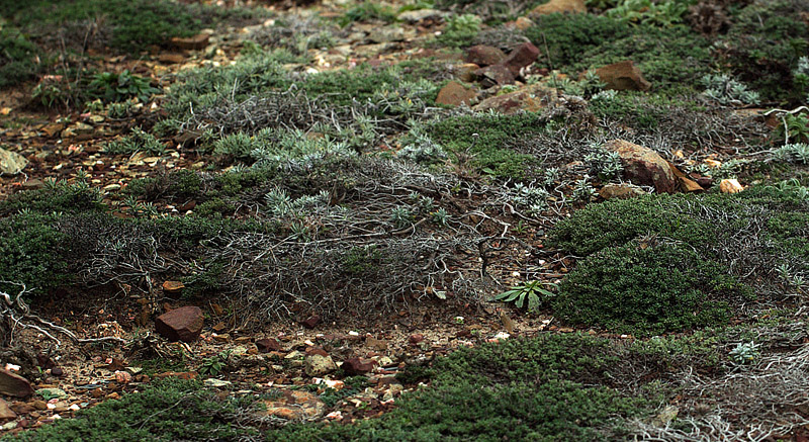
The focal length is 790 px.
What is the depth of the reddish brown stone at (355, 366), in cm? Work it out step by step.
Endpoints: (340, 367), (373, 365)
Physical span ~ 16.5 cm
Span in pixels = sqrt((373 - 340)**2 + (367 - 365)**2) = 33 px
Distance = focal length * physical span / span in pixels = 790 * 16.5 / 33 = 395.0 cm
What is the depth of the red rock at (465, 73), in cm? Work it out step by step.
Endpoints: (451, 69), (480, 69)
Physical span ~ 26.9 cm
Span in pixels = 480 - 451 = 29 px
Distance = focal length * physical span / span in pixels = 790 * 26.9 / 29 = 732.8 cm
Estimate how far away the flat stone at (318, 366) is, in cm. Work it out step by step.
Endpoints: (304, 365), (336, 365)
Physical span ~ 16.6 cm
Span in pixels = 336 - 304 = 32 px
Distance = focal length * physical span / span in pixels = 790 * 16.6 / 32 = 409.8 cm
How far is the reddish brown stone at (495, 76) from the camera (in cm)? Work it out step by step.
Endpoints: (476, 78), (512, 73)
Physical span ~ 33.6 cm
Span in pixels = sqrt((512 - 476)**2 + (78 - 73)**2) = 36 px
Distance = focal length * physical span / span in pixels = 790 * 33.6 / 36 = 737.3 cm
